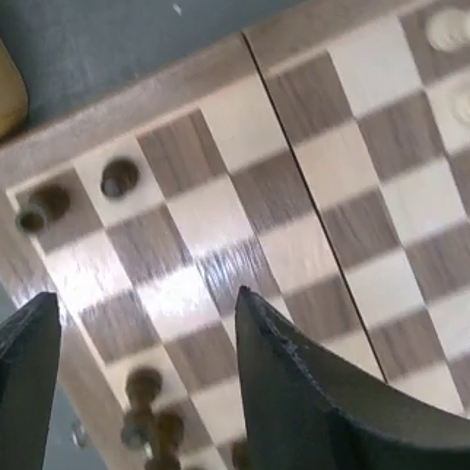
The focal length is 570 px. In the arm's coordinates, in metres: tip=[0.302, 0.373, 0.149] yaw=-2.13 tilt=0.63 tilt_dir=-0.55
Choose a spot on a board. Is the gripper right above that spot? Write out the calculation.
Board: pixel (304, 165)
Going straight down, the gripper lands at: (154, 213)
Gap right in the image ~ 0.064 m
Gap up in the image ~ 0.022 m
Image right, in the arm's axes = (cos(yaw), sin(yaw)) = (cos(-2.13), sin(-2.13)) = (-0.531, -0.848)
Image up, in the arm's axes = (-sin(yaw), cos(yaw)) = (0.848, -0.531)
Move = gap right * image right + gap up * image up = 0.064 * (-0.531, -0.848) + 0.022 * (0.848, -0.531) = (-0.015, -0.066) m
Goal = tip + move = (0.302, 0.373) + (-0.015, -0.066) = (0.287, 0.307) m
Length of the move = sqrt((-0.015)**2 + (-0.066)**2) = 0.068 m
Lined up (within 0.02 m)? 0.068 >= 0.02, so no
